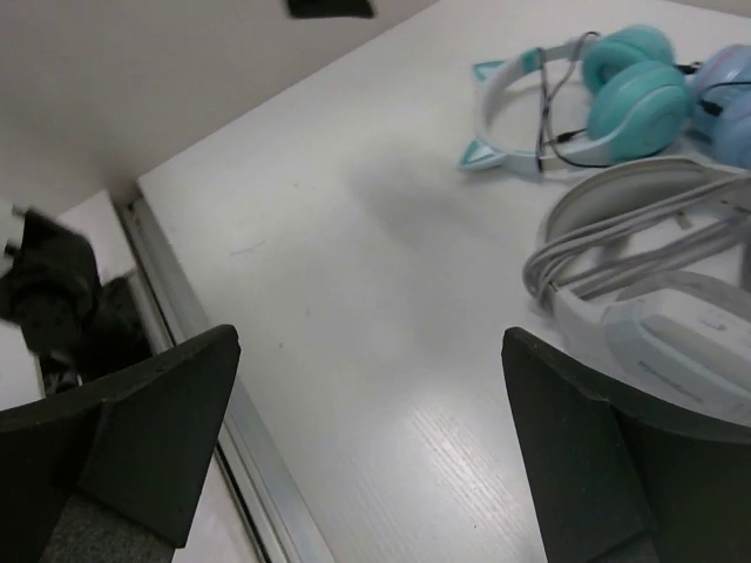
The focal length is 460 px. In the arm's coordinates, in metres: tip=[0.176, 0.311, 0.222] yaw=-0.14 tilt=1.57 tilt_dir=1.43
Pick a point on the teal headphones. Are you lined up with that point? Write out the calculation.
Teal headphones: at (635, 81)
Where the gripper would land, going straight down: (458, 501)
Gap right in the picture ≈ 0.196 m
Gap up in the picture ≈ 0.308 m
Picture right, in the arm's axes = (cos(yaw), sin(yaw)) = (cos(-0.14), sin(-0.14)) = (0.990, -0.140)
Picture up, in the arm's axes = (-sin(yaw), cos(yaw)) = (0.140, 0.990)
Move = gap right · picture right + gap up · picture up = 0.196 · (0.990, -0.140) + 0.308 · (0.140, 0.990) = (0.237, 0.277) m
Target = tip + move = (0.176, 0.311) + (0.237, 0.277) = (0.413, 0.588) m
Distance to move = √(0.237² + 0.277²) = 0.365 m
Lined up (within 0.02 m)? 0.365 ≥ 0.02, so no
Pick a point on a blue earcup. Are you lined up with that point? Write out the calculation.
Blue earcup: at (645, 102)
Where the gripper would land, going straight down: (458, 501)
Gap right in the picture ≈ 0.199 m
Gap up in the picture ≈ 0.288 m
Picture right, in the arm's axes = (cos(yaw), sin(yaw)) = (cos(-0.14), sin(-0.14)) = (0.990, -0.140)
Picture up, in the arm's axes = (-sin(yaw), cos(yaw)) = (0.140, 0.990)
Move = gap right · picture right + gap up · picture up = 0.199 · (0.990, -0.140) + 0.288 · (0.140, 0.990) = (0.237, 0.257) m
Target = tip + move = (0.176, 0.311) + (0.237, 0.257) = (0.413, 0.568) m
Distance to move = √(0.237² + 0.257²) = 0.350 m
Lined up (within 0.02 m)? 0.350 ≥ 0.02, so no
